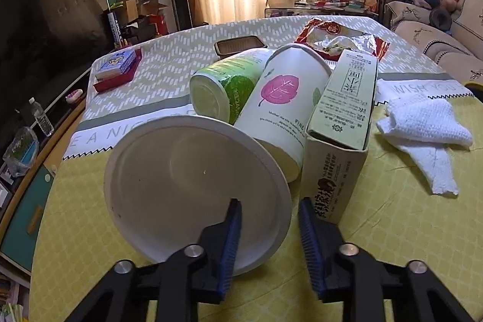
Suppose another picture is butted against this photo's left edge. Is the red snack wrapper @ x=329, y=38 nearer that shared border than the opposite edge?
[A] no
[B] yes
A
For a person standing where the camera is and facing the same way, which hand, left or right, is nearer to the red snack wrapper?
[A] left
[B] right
B
